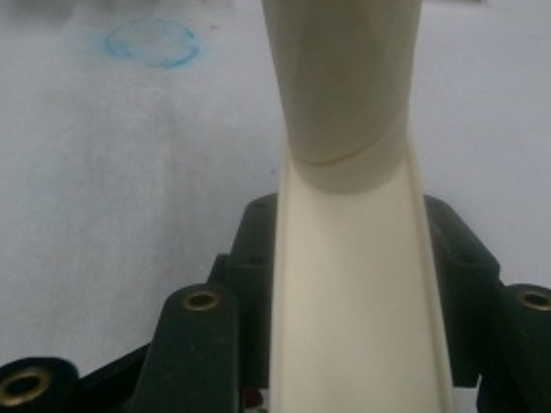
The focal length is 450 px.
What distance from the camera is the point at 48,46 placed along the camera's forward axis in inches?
9.25

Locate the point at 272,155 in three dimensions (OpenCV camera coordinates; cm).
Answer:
(-0.1, -2.2, 19.6)

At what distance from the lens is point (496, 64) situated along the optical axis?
0.260 metres

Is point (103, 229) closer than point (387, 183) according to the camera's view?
No

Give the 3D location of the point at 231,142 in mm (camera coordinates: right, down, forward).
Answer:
(-19, -28, 200)

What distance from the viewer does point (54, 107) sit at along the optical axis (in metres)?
0.206

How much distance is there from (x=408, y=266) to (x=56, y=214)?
138mm

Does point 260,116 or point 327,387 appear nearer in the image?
point 327,387

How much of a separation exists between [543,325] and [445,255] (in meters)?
0.023

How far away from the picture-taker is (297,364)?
0.226 feet

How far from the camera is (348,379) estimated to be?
6.7 cm

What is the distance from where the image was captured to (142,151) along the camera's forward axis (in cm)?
19.3

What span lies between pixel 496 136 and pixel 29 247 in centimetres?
21.0

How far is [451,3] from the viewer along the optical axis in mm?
303

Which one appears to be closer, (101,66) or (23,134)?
(23,134)

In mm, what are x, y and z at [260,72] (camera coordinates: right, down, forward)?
(-7, -69, 234)

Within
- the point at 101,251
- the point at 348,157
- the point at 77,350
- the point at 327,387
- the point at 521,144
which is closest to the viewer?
the point at 327,387

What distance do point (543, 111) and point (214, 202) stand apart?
18.6cm

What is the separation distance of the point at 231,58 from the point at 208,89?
1.13 inches

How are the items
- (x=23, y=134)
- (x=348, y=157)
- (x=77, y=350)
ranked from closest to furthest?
(x=348, y=157) → (x=77, y=350) → (x=23, y=134)

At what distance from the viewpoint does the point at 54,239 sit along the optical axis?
0.163m

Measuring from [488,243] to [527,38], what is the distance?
18.5 centimetres

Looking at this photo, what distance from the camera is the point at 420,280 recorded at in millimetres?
76
